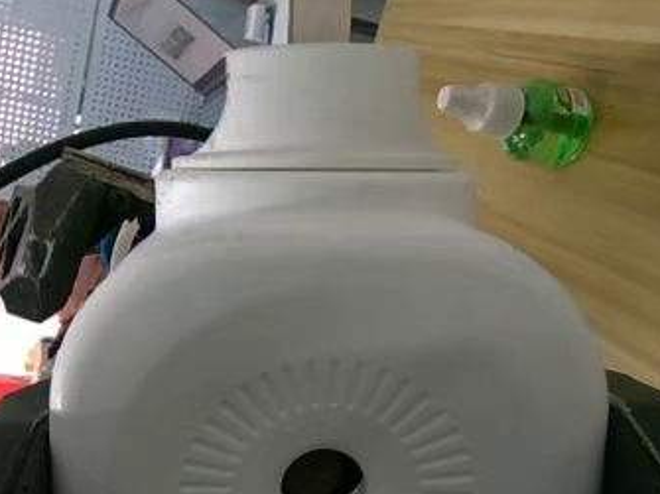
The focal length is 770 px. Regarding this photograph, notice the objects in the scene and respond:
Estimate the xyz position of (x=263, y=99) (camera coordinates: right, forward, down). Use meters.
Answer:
(-0.007, 0.080, -0.015)

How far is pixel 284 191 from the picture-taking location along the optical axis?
77 mm

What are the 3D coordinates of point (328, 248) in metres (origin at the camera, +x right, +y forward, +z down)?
(0.000, 0.072, 0.000)

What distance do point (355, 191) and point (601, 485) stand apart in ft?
0.13

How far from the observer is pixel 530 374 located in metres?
0.07

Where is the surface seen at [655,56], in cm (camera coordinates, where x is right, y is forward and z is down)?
(15.3, 39.1, -8.9)

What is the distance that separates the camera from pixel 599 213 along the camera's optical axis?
1.315ft

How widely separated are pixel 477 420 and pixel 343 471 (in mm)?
15

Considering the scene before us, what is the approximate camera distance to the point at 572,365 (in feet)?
0.25

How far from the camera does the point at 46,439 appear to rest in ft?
0.24

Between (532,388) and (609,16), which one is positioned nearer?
(532,388)

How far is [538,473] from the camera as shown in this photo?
0.07 m

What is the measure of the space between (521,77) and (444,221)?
431 millimetres

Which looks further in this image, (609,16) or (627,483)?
(609,16)

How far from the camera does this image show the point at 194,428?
71 mm

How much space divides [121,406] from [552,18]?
450mm

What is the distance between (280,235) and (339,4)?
0.102 ft

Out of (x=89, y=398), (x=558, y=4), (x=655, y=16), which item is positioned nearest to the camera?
(x=89, y=398)

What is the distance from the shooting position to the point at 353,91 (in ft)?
0.26

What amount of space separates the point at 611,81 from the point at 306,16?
36.1 centimetres

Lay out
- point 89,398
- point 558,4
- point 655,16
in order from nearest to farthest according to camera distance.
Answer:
point 89,398 → point 655,16 → point 558,4

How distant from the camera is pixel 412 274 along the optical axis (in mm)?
72

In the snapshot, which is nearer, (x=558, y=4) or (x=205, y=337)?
(x=205, y=337)
